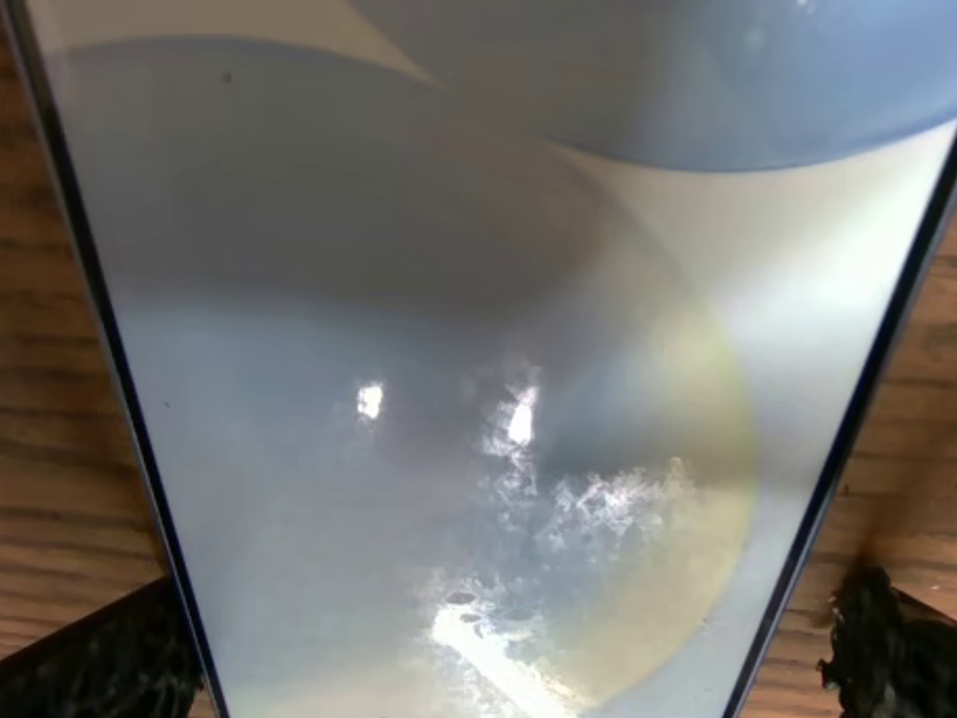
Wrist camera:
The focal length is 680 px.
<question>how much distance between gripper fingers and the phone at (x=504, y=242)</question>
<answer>5.6 centimetres</answer>
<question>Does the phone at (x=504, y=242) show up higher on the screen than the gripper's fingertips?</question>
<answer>yes</answer>
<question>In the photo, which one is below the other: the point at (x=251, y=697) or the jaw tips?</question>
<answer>the point at (x=251, y=697)</answer>
